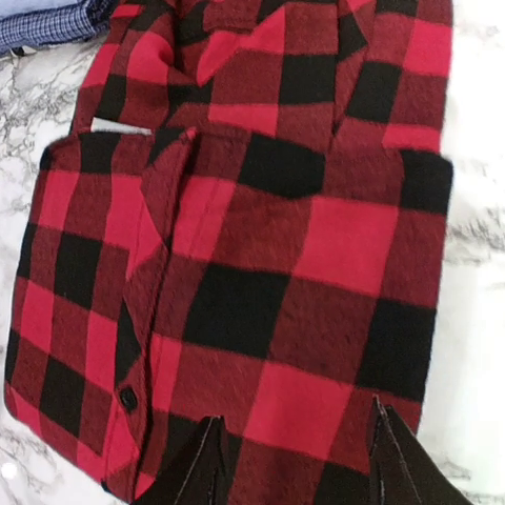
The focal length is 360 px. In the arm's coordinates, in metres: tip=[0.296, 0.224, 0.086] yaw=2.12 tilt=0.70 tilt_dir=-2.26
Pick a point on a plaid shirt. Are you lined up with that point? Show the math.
Plaid shirt: pixel (233, 263)
Where the gripper would land if it went straight down: (321, 395)
Gap right in the image ≈ -0.038 m
Gap up in the image ≈ 0.060 m
Image right, in the arm's axes = (cos(yaw), sin(yaw)) = (cos(2.12), sin(2.12)) = (-0.522, 0.853)
Image up, in the arm's axes = (-sin(yaw), cos(yaw)) = (-0.853, -0.522)
Move = gap right · image right + gap up · image up = -0.038 · (-0.522, 0.853) + 0.060 · (-0.853, -0.522) = (-0.031, -0.064) m
Target = tip + move = (0.296, 0.224) + (-0.031, -0.064) = (0.265, 0.160) m
Length of the move = √((-0.031)² + (-0.064)²) = 0.071 m
Lined up (within 0.02 m)? 0.071 ≥ 0.02, so no
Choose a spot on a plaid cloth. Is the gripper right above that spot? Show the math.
Plaid cloth: pixel (80, 21)
Where the gripper would land if it went straight down: (321, 395)
Gap right in the image ≈ -0.188 m
Gap up in the image ≈ 0.273 m
Image right, in the arm's axes = (cos(yaw), sin(yaw)) = (cos(2.12), sin(2.12)) = (-0.522, 0.853)
Image up, in the arm's axes = (-sin(yaw), cos(yaw)) = (-0.853, -0.522)
Move = gap right · image right + gap up · image up = -0.188 · (-0.522, 0.853) + 0.273 · (-0.853, -0.522) = (-0.135, -0.303) m
Target = tip + move = (0.296, 0.224) + (-0.135, -0.303) = (0.161, -0.079) m
Length of the move = √((-0.135)² + (-0.303)²) = 0.332 m
Lined up (within 0.02 m)? 0.332 ≥ 0.02, so no
